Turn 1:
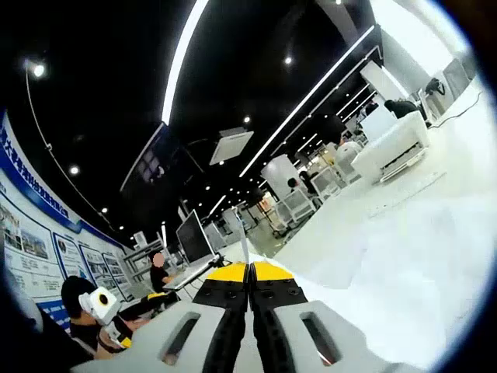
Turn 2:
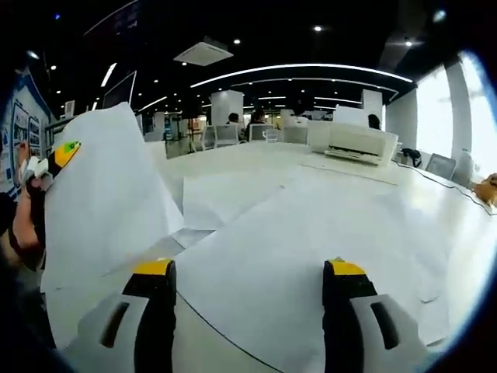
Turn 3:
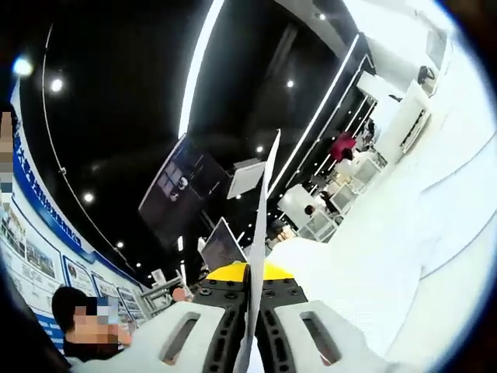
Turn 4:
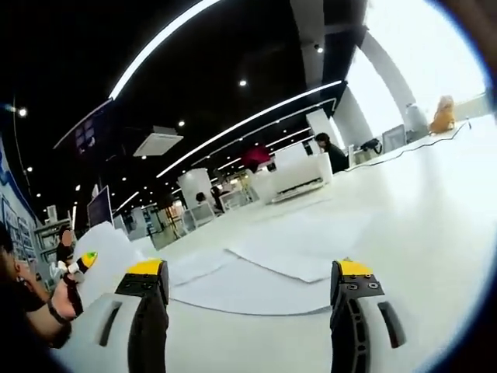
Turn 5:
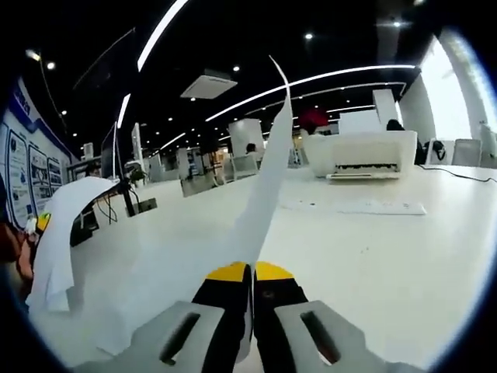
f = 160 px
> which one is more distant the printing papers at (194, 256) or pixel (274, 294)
the printing papers at (194, 256)
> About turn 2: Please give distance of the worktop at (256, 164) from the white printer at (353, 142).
around 48 centimetres
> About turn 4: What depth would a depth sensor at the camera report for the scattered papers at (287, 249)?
around 26 centimetres
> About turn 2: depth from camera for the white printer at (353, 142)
around 58 centimetres
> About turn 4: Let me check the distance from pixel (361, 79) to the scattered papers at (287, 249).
around 414 centimetres
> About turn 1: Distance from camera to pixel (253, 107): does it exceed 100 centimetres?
yes
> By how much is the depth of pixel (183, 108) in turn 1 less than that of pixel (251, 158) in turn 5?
76 centimetres
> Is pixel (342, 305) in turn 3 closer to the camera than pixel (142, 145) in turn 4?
yes
